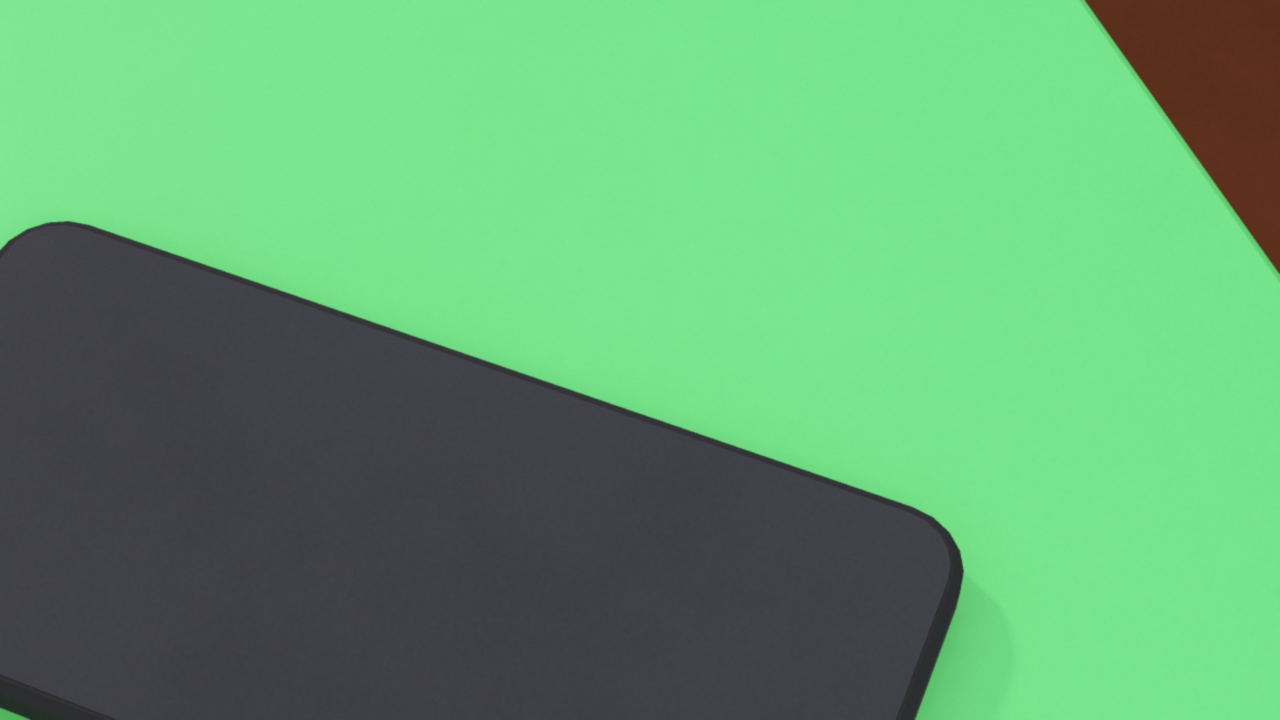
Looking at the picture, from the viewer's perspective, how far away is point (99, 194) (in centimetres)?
37.6

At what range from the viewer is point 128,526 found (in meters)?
0.334

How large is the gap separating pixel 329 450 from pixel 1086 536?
0.352 ft

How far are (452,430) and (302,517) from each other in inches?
0.96

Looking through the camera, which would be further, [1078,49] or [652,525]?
[1078,49]

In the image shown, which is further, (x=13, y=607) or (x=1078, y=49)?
(x=1078, y=49)

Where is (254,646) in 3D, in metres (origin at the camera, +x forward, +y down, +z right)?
(0.324, 0.038, -0.051)

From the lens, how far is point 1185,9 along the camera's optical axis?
1.501 meters

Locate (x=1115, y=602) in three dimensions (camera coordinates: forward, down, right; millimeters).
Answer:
(338, 34, 66)

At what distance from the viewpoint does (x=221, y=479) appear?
338 millimetres

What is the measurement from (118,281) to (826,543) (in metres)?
0.111

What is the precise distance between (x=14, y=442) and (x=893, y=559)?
124 mm

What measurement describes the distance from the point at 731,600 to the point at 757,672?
0.011 metres

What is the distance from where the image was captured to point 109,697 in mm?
320

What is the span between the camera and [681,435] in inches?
13.49

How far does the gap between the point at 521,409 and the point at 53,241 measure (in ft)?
0.249

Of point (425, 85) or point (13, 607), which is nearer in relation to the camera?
point (13, 607)

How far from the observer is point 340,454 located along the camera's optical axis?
341mm

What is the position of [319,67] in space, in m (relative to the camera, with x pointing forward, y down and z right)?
(0.390, -0.047, -0.051)

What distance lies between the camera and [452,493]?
33.7cm

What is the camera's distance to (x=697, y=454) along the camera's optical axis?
1.119 feet
